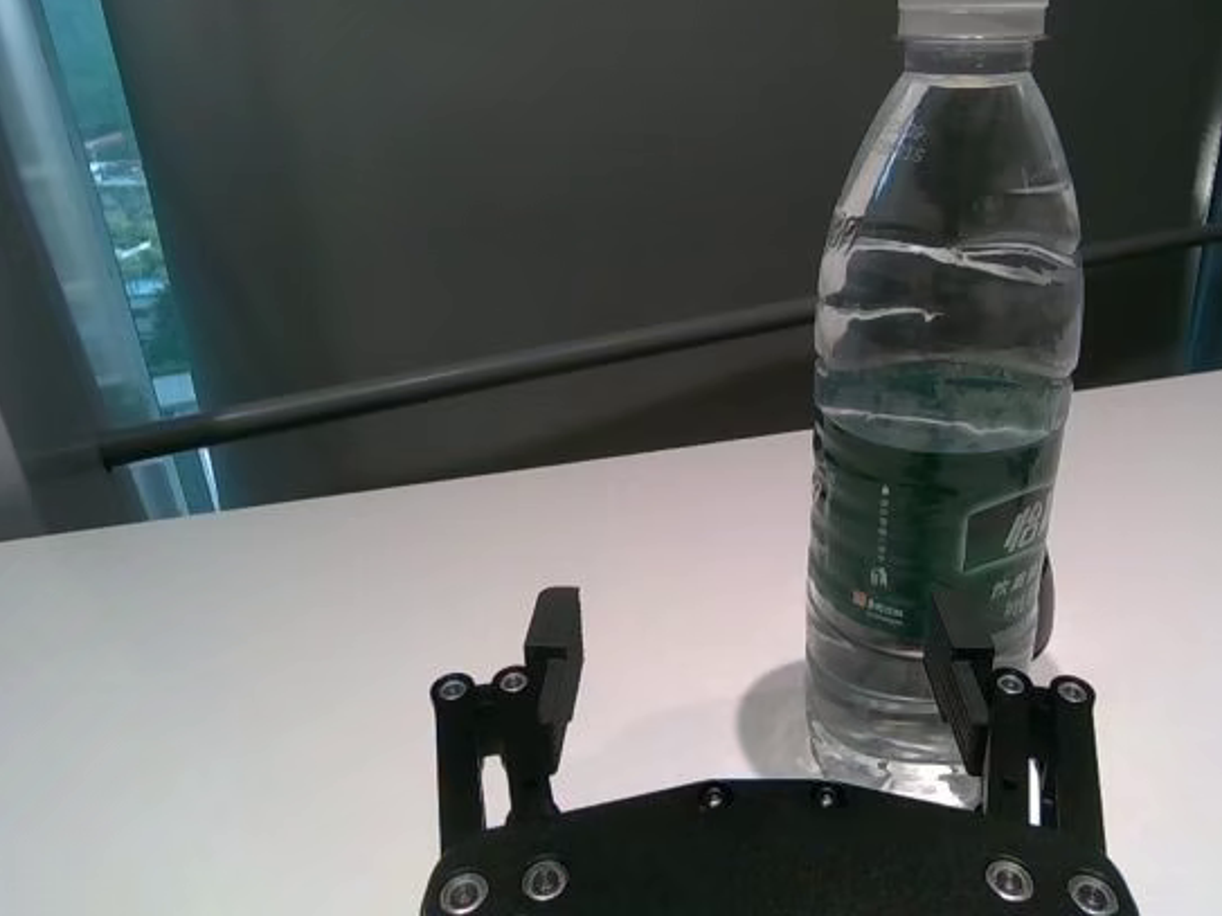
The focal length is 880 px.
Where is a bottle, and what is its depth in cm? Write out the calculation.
Location: (948, 307)
Opposite edges: (817, 360), (1069, 379)
Apparent size = sqrt((1069 - 817)^2 + (379 - 360)^2) = 253 px
Physical size ≈ 5.8 cm
Depth = focal length * physical size / apparent size = 880 * 5.8 / 253 = 20.2 cm
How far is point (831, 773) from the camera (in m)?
0.259
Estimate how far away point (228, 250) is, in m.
0.768
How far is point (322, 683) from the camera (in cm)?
30.6
